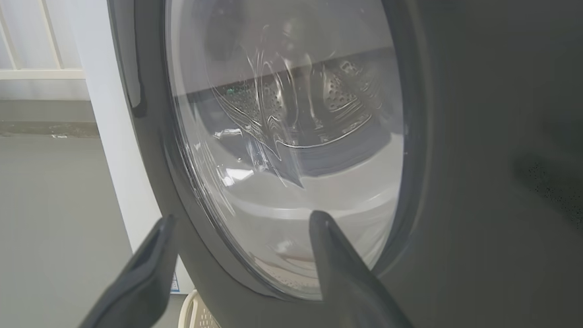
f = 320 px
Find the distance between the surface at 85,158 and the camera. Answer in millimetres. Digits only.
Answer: 1059
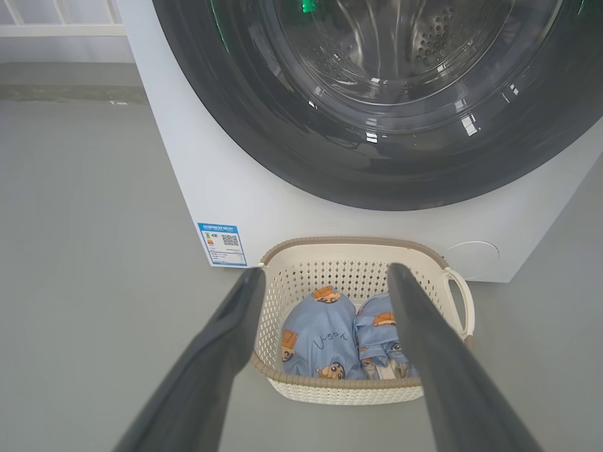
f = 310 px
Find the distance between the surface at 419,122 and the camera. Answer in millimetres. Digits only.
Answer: 376
